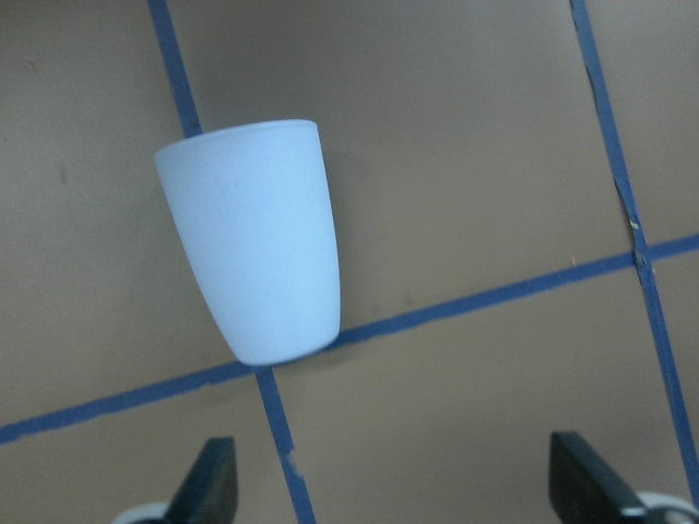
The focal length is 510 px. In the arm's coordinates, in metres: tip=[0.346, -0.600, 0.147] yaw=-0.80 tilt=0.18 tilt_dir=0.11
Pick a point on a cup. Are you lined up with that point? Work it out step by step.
Cup: at (246, 186)
Spot straight below the gripper: (346, 368)
Error right in the image ≈ -0.052 m
Error up in the image ≈ 0.098 m
Image right, in the arm's axes = (cos(yaw), sin(yaw)) = (cos(-0.80), sin(-0.80)) = (0.697, -0.717)
Image up, in the arm's axes = (-sin(yaw), cos(yaw)) = (0.717, 0.697)
Move = error right × image right + error up × image up = -0.052 × (0.697, -0.717) + 0.098 × (0.717, 0.697) = (0.034, 0.106) m
Goal = tip + move = (0.346, -0.600) + (0.034, 0.106) = (0.380, -0.494) m
Length of the move = √(0.034² + 0.106²) = 0.111 m
Lined up (within 0.02 m)? 0.111 ≥ 0.02, so no
